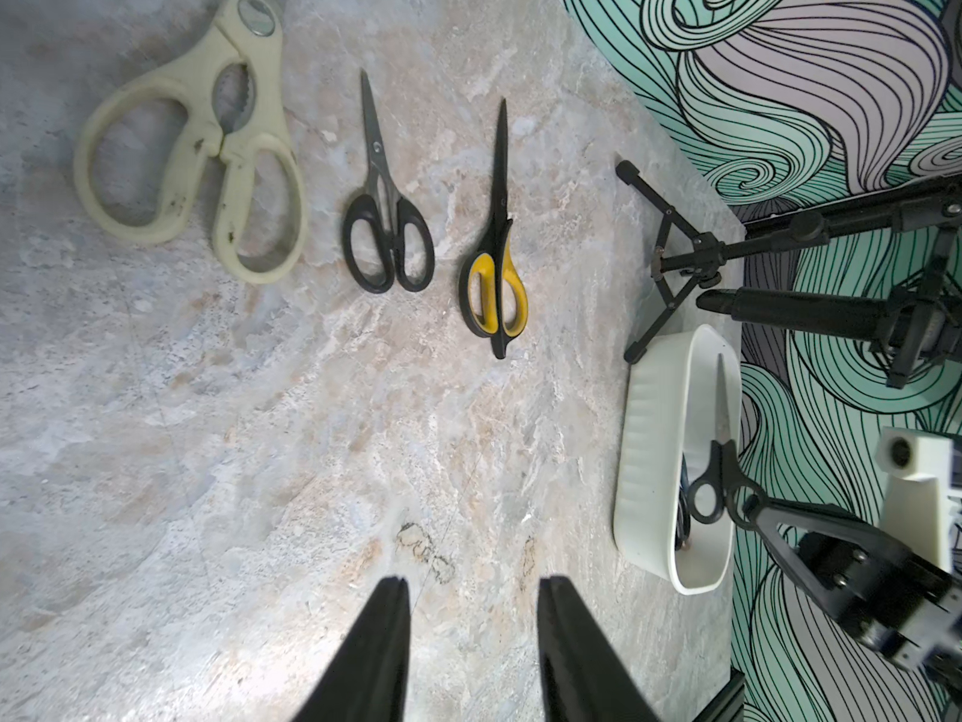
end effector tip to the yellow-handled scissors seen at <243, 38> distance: 23 centimeters.
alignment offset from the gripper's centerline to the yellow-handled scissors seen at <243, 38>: 10 centimeters left / 13 centimeters up.
